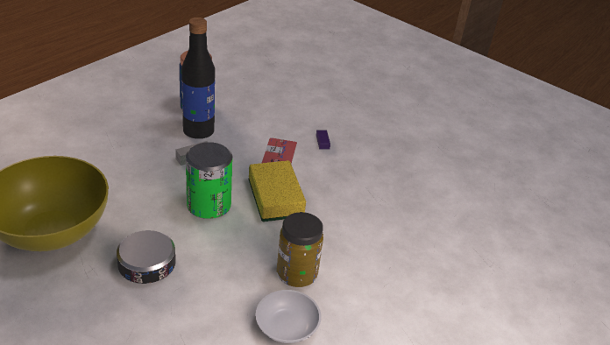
distance camera the card at (x=279, y=151)
(Unit: cm) Round it. approximately 129 cm
Next, the distance between the block at (x=322, y=140) and the can at (x=209, y=179). (Unit: cm) Round it. approximately 31 cm
what is distance of the can at (x=209, y=179) to the camera
(Unit: cm) Round it. approximately 108 cm
